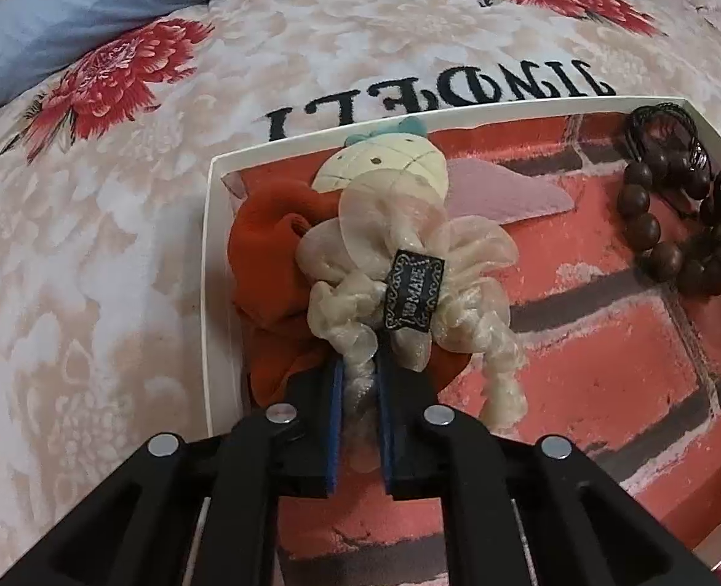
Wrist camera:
1. What's the range from the camera to the spot at <418, 81>?
A. 38 in
B. 23 in
C. 15 in
D. 9 in
D
2. Depth to the spot at <35, 181>, please.
A. 5 in
B. 2 in
C. 9 in
C
3. From the spot at <237, 44>, how far is the spot at <622, 285>?
A. 14 in
B. 8 in
C. 42 in
D. 25 in
A
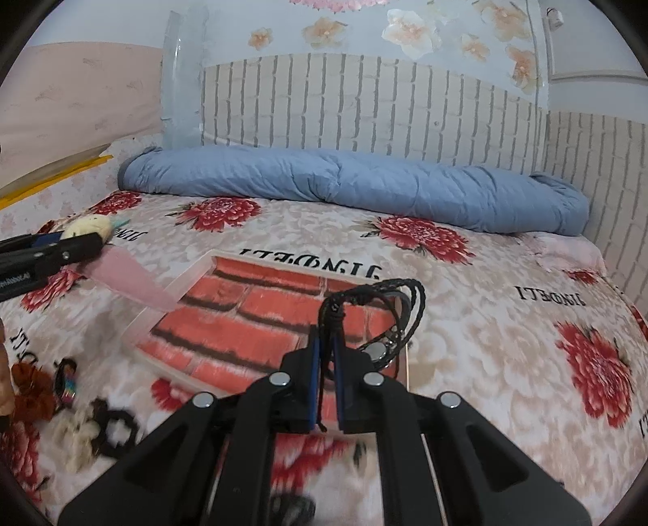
4. What's the range from the camera to the spot at <264, 56>?
A. 126 in
B. 243 in
C. 66 in
D. 34 in
D
5. Depth to the spot at <322, 111>, please.
A. 75 in
B. 144 in
C. 20 in
D. 39 in
D
6. From the spot at <264, 56>, how far is the spot at <274, 123>?
A. 15 in
B. 7 in
A
